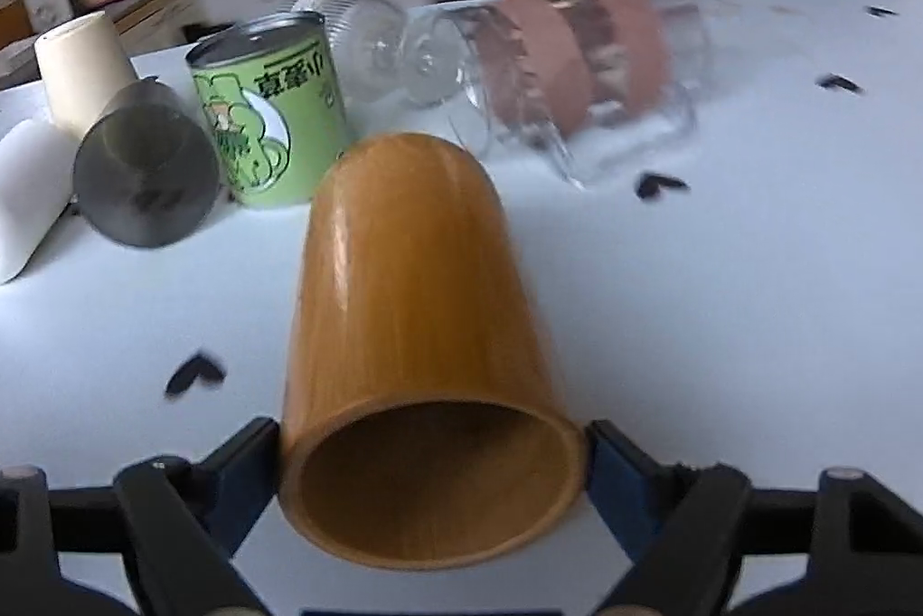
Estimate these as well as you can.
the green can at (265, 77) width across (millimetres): 63
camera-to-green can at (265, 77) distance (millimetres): 281
